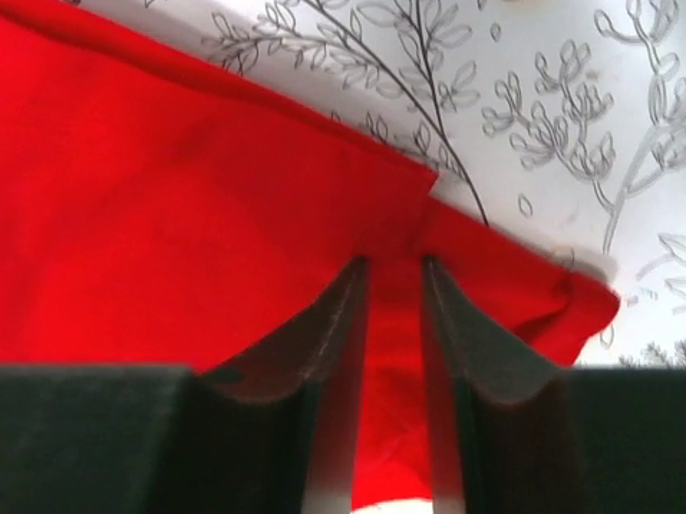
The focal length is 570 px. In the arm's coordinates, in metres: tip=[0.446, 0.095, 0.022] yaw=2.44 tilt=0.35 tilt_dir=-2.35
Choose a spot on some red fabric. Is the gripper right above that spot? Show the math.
Red fabric: pixel (144, 207)
Where the gripper would land: (392, 261)
Offset right in the image ≈ -0.062 m
Offset up in the image ≈ 0.018 m
Image right, in the arm's axes = (cos(yaw), sin(yaw)) = (cos(2.44), sin(2.44)) = (-0.764, 0.645)
Image up, in the arm's axes = (-sin(yaw), cos(yaw)) = (-0.645, -0.764)
Move = offset right × image right + offset up × image up = -0.062 × (-0.764, 0.645) + 0.018 × (-0.645, -0.764) = (0.036, -0.054) m
Goal = tip + move = (0.446, 0.095) + (0.036, -0.054) = (0.482, 0.041) m
Distance to move = √(0.036² + (-0.054)²) = 0.065 m
Lined up (within 0.02 m)? 0.065 ≥ 0.02, so no
